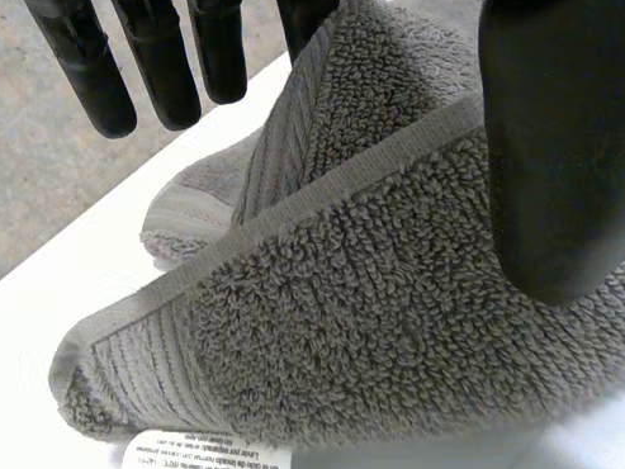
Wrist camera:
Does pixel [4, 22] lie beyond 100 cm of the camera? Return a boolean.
False

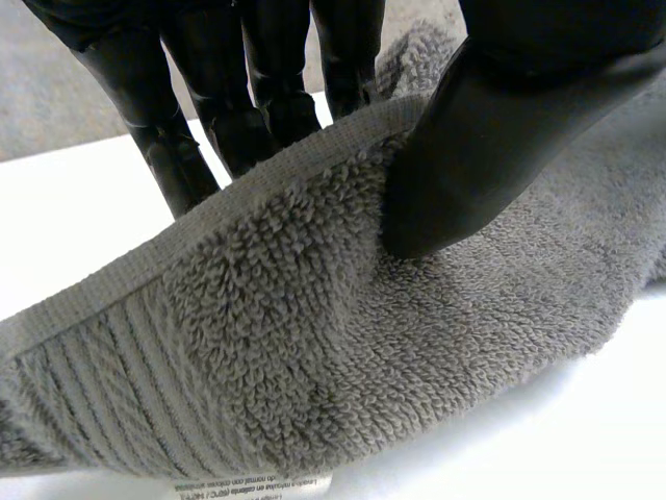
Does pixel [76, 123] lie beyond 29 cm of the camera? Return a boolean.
True

